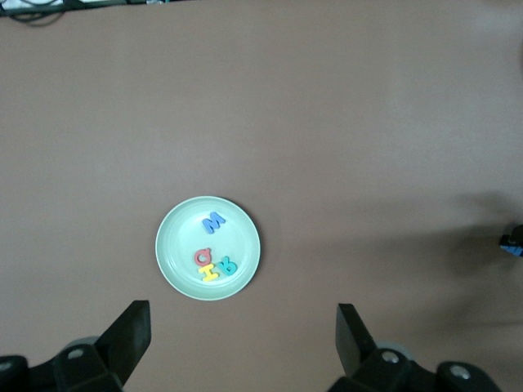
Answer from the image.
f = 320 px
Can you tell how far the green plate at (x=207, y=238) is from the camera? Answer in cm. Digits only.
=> 61.8
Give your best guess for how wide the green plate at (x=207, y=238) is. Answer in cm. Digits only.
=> 19.8
